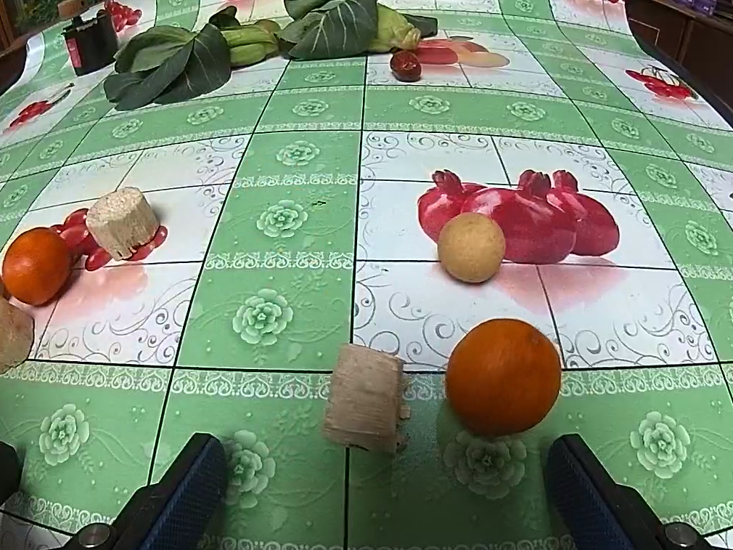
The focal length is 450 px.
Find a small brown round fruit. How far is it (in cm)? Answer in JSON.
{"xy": [470, 244], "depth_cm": 14.2}
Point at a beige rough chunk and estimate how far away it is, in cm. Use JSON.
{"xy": [120, 218], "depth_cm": 15.4}
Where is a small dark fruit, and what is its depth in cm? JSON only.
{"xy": [406, 67], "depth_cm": 25.2}
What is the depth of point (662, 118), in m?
0.253
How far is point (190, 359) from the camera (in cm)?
13.9
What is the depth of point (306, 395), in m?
0.132
